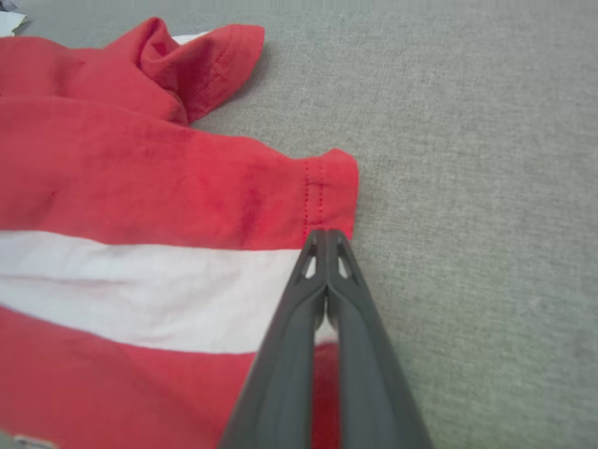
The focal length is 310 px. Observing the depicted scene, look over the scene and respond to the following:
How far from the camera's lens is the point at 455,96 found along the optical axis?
0.137 metres

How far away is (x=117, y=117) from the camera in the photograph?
0.120 m

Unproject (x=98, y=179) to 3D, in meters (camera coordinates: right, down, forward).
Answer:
(-0.072, -0.016, 0.116)

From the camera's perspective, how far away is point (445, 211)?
0.374ft

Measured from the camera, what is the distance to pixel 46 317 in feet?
0.396

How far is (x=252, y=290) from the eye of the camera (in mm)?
109

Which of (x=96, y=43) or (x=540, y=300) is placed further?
(x=96, y=43)

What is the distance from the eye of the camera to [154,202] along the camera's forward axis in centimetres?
11.6

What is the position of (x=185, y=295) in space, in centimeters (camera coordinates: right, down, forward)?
(-4.0, 2.5, 11.3)

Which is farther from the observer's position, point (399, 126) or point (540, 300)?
point (399, 126)

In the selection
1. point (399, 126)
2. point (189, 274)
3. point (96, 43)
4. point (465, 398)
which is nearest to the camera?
point (465, 398)

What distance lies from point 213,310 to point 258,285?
0.058 ft

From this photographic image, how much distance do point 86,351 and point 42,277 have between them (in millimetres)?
35

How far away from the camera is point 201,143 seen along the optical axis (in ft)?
0.396

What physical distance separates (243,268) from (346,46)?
143mm

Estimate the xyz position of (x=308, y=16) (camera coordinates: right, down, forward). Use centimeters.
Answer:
(0.6, -13.9, 20.1)

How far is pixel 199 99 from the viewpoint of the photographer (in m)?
0.168

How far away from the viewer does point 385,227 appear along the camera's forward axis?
11.7cm

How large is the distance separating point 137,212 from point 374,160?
96 millimetres

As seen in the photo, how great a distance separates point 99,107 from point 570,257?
0.181 meters

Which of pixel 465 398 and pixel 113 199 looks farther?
pixel 113 199

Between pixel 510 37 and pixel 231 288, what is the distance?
0.189m

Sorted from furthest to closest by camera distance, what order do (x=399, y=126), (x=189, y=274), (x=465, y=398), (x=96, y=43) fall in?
(x=96, y=43), (x=399, y=126), (x=189, y=274), (x=465, y=398)
